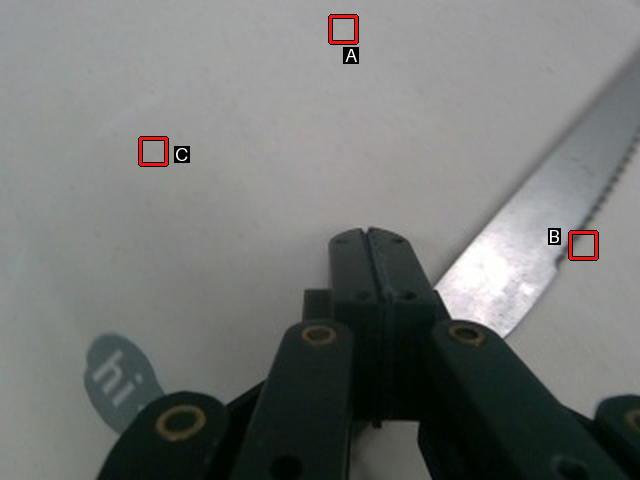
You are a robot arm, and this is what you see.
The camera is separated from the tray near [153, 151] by 125 mm.
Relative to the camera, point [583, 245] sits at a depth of 106 mm.
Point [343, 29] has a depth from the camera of 125 mm.
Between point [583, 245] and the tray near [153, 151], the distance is 118 mm.
